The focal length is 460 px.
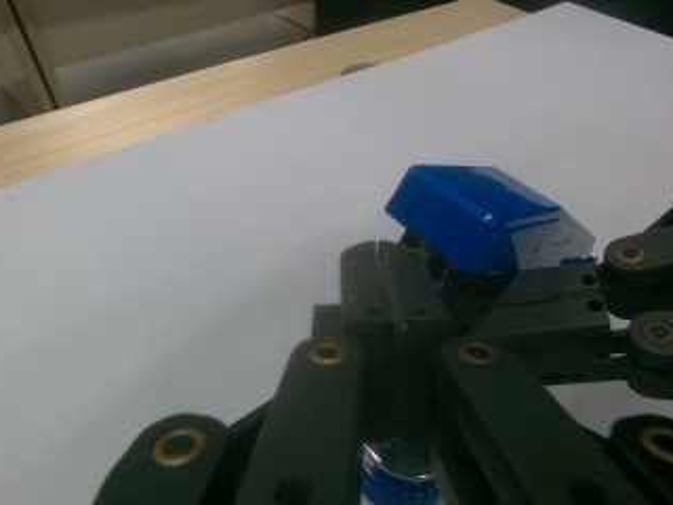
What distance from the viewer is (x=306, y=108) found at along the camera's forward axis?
0.926 ft

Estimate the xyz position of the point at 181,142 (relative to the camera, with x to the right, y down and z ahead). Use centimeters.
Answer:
(-8.6, -6.1, 25.0)

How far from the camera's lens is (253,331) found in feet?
0.560

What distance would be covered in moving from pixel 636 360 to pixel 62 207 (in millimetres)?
225

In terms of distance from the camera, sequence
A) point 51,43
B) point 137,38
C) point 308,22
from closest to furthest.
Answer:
point 51,43 → point 137,38 → point 308,22

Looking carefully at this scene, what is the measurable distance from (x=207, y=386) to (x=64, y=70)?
4.349 feet

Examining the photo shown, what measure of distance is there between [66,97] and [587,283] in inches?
56.42

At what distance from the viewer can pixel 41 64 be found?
112.4 cm

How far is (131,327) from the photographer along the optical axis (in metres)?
0.168

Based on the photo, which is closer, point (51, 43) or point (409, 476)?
point (409, 476)

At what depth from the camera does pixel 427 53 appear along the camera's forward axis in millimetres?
347

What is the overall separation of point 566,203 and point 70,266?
23.6 cm

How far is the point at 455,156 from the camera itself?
0.844ft

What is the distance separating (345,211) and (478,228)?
0.137 metres

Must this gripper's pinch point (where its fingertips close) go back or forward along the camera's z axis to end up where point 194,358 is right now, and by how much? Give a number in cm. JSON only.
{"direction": "forward", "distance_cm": 4.9}

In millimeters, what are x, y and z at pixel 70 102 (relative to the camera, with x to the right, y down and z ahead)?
(-724, -410, 1221)

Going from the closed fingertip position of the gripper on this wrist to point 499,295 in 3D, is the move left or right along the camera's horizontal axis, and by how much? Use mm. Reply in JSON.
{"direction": "right", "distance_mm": 25}

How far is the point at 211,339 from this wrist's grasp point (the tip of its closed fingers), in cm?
8.2

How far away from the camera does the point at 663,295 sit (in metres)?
0.104

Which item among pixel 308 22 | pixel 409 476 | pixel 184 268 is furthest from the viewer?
pixel 308 22

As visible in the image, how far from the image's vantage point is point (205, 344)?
0.166 meters

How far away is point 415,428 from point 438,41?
0.419 m

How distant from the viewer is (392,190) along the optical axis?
23.3cm

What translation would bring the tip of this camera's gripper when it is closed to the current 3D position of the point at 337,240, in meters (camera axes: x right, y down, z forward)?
(-0.009, -0.012, 0.093)

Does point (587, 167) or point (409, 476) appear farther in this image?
point (587, 167)

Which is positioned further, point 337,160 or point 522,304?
point 337,160

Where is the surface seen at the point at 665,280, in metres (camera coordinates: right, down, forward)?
(0.072, 0.006, 0.100)
